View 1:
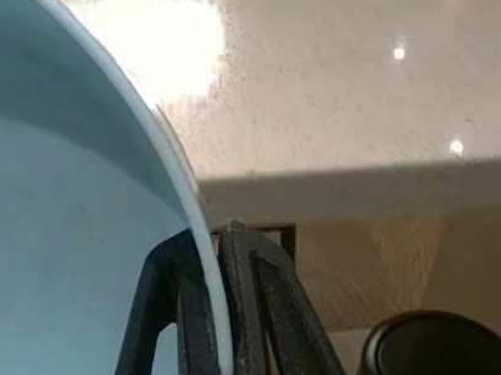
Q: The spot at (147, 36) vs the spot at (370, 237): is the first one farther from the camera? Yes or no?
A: no
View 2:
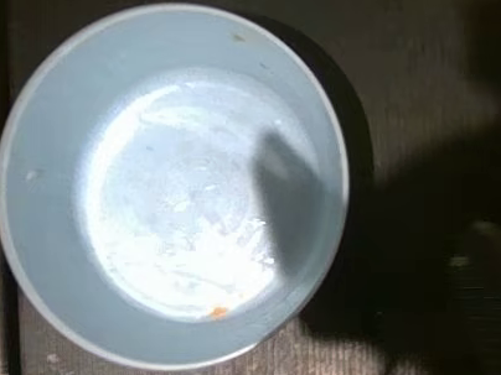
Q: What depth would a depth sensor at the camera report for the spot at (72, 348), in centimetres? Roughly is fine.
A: About 32 centimeters from the camera.
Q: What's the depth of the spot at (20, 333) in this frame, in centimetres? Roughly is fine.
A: About 33 centimeters.
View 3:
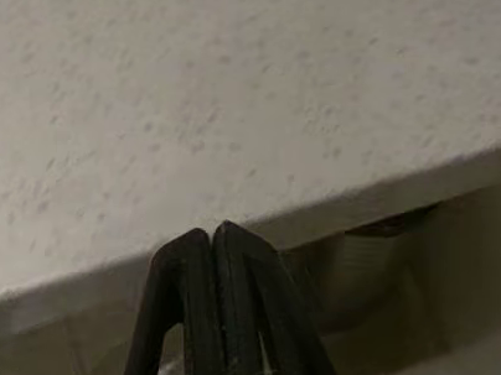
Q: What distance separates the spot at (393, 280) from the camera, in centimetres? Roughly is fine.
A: Roughly 108 centimeters from the viewpoint.
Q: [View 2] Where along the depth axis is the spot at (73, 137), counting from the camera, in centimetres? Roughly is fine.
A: Estimated at 31 centimeters.
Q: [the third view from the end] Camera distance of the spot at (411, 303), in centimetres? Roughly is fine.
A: Approximately 158 centimeters.
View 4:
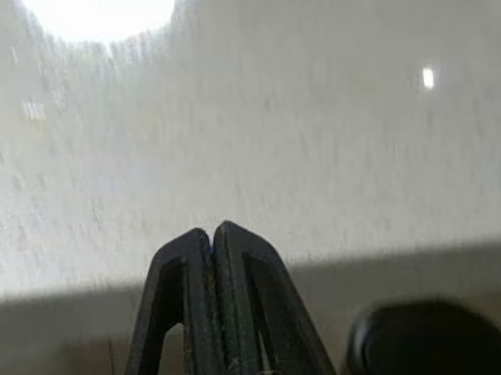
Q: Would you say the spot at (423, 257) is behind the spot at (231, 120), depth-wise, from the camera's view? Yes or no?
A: no
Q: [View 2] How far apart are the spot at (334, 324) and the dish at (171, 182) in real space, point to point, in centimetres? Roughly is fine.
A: Somewhere around 8 centimeters.
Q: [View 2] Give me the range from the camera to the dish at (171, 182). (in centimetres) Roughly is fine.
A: Its depth is about 32 centimeters.
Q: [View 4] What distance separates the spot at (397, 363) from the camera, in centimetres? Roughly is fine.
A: Roughly 97 centimeters from the viewpoint.
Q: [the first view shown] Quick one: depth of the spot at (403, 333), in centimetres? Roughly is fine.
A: About 109 centimeters.
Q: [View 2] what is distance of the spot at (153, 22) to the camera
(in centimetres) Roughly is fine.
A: About 30 centimeters.
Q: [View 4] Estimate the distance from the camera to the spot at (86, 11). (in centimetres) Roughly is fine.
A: Maybe 49 centimeters.
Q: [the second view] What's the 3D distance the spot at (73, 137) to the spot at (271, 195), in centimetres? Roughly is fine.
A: Straight line: 8 centimeters.
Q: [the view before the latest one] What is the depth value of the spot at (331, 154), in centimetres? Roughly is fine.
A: Approximately 31 centimeters.
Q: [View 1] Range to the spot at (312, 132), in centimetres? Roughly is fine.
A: It's roughly 50 centimeters from the lens.
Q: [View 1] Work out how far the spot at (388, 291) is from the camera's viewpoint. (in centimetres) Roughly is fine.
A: It's about 163 centimeters away.
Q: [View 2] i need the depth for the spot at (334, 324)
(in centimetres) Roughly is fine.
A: It's 30 centimeters away.
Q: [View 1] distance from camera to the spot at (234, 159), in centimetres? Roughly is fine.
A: About 47 centimeters.
